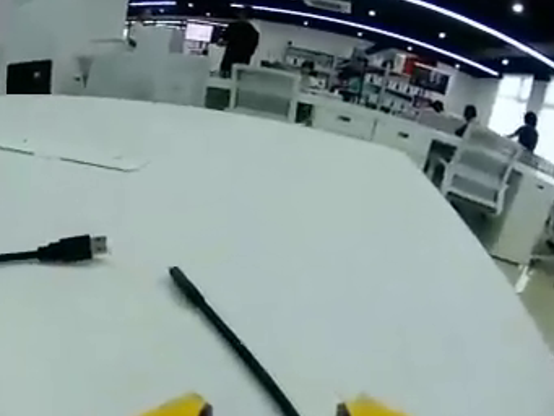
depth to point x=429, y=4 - 153 inches
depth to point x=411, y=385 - 6 inches
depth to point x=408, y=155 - 83 inches
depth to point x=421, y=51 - 208 inches
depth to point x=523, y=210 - 83 inches
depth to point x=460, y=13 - 151 inches
